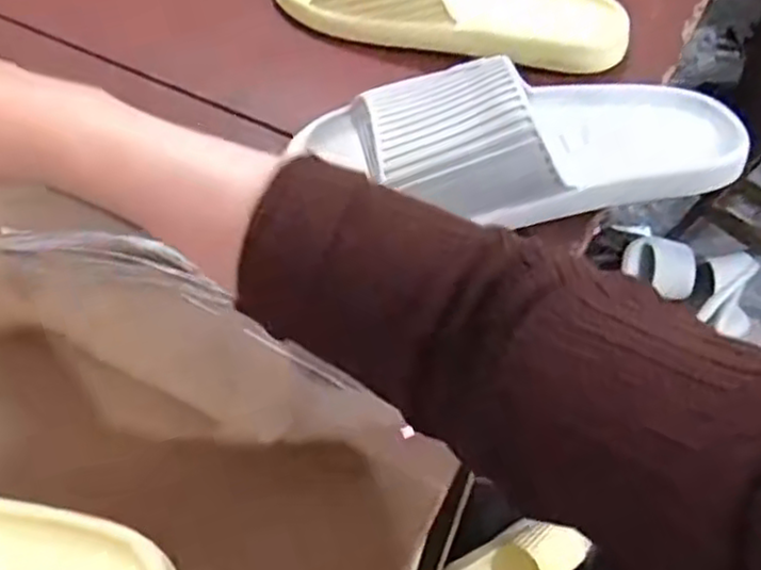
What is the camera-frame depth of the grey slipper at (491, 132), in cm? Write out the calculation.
Opposite edges: (327, 114), (730, 184)
Real size across the line of sight: about 22.7 cm
Size in pixels = sqrt((730 - 327)^2 + (184 - 114)^2) = 409 px
Focal length: about 760 px
Distance from the camera = focal length * real size / size in pixels = 760 * 22.7 / 409 = 42.2 cm
